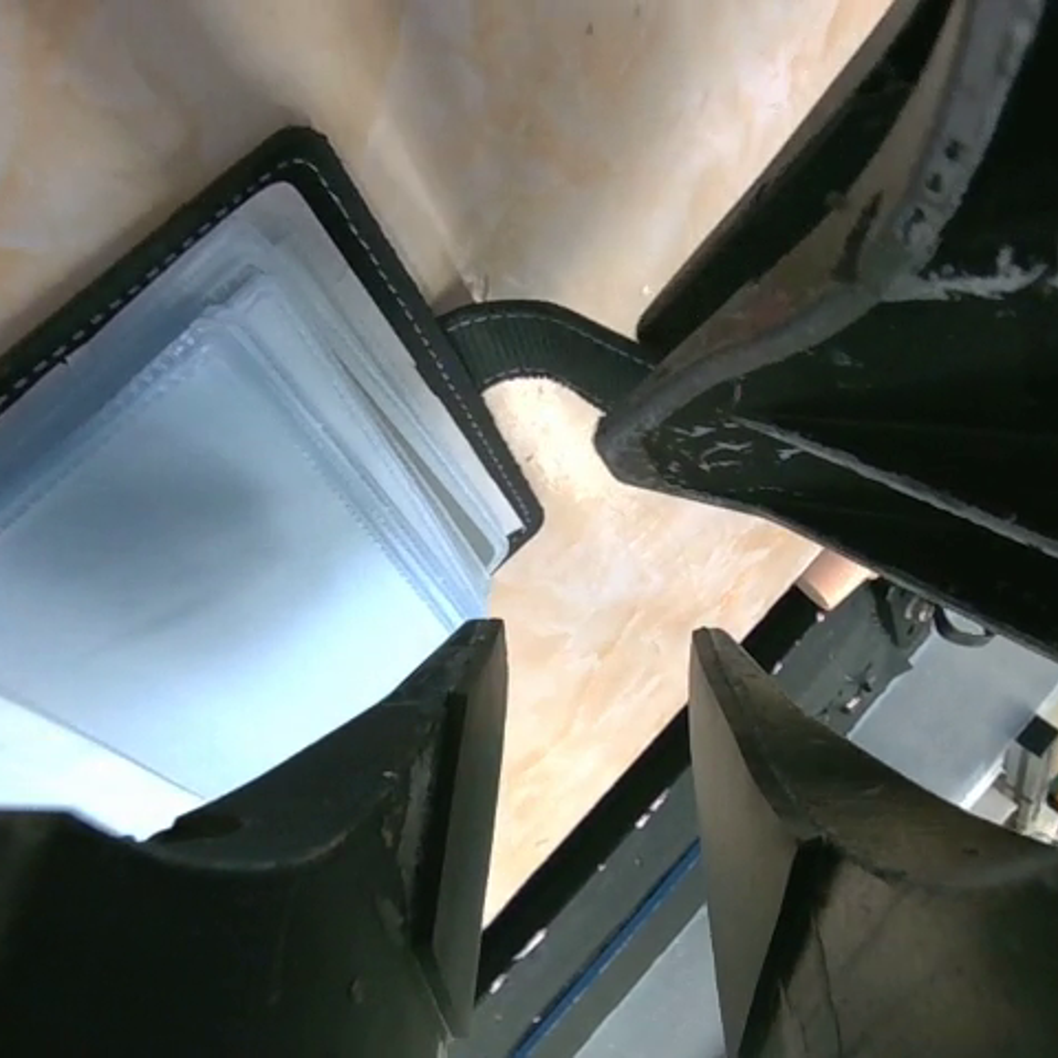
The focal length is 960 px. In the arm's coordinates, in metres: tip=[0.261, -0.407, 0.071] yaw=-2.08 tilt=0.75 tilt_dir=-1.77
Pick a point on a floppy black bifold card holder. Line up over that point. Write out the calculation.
Floppy black bifold card holder: at (298, 164)
Where the gripper would land: (438, 530)
Offset right in the picture ≈ -0.013 m
Offset up in the picture ≈ 0.066 m
Picture right, in the arm's axes = (cos(yaw), sin(yaw)) = (cos(-2.08), sin(-2.08)) = (-0.487, -0.873)
Picture up, in the arm's axes = (-sin(yaw), cos(yaw)) = (0.873, -0.487)
Move = offset right × picture right + offset up × picture up = -0.013 × (-0.487, -0.873) + 0.066 × (0.873, -0.487) = (0.064, -0.021) m
New position = tip + move = (0.261, -0.407) + (0.064, -0.021) = (0.325, -0.428) m
Length of the move = √(0.064² + (-0.021)²) = 0.067 m
Lined up before moving (within 0.02 m)? 0.067 ≥ 0.02, so no
